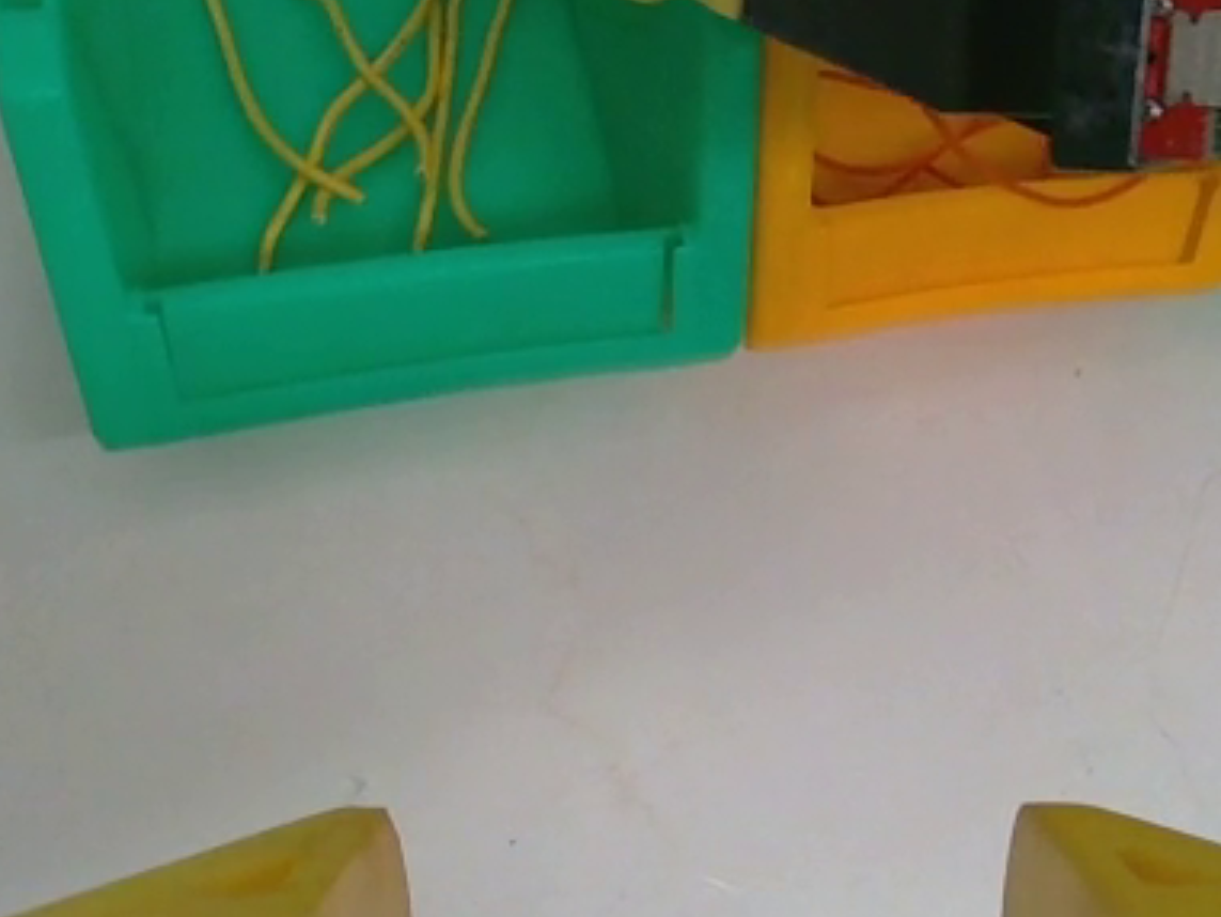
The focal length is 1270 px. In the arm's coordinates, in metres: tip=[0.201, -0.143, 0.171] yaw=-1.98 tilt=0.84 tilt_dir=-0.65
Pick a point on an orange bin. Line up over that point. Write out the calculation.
Orange bin: pixel (1004, 270)
Going straight down, the gripper lands at: (488, 878)
Error right in the picture ≈ 0.097 m
Error up in the picture ≈ 0.118 m
Picture right, in the arm's axes = (cos(yaw), sin(yaw)) = (cos(-1.98), sin(-1.98)) = (-0.398, -0.917)
Picture up, in the arm's axes = (-sin(yaw), cos(yaw)) = (0.917, -0.398)
Move = error right * picture right + error up * picture up = 0.097 * (-0.398, -0.917) + 0.118 * (0.917, -0.398) = (0.070, -0.136) m
New position = tip + move = (0.201, -0.143) + (0.070, -0.136) = (0.271, -0.279) m
Distance to move = sqrt(0.070^2 + (-0.136)^2) = 0.153 m
Lined up before the move (within 0.02 m)? 0.153 >= 0.02, so no
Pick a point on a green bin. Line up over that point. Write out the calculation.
Green bin: pixel (411, 315)
Going straight down, the gripper lands at: (488, 878)
Error right in the picture ≈ -0.023 m
Error up in the picture ≈ 0.094 m
Picture right, in the arm's axes = (cos(yaw), sin(yaw)) = (cos(-1.98), sin(-1.98)) = (-0.398, -0.917)
Picture up, in the arm's axes = (-sin(yaw), cos(yaw)) = (0.917, -0.398)
Move = error right * picture right + error up * picture up = -0.023 * (-0.398, -0.917) + 0.094 * (0.917, -0.398) = (0.095, -0.016) m
New position = tip + move = (0.201, -0.143) + (0.095, -0.016) = (0.296, -0.159) m
Distance to move = sqrt(0.095^2 + (-0.016)^2) = 0.096 m
Lined up before the move (within 0.02 m)? 0.096 >= 0.02, so no
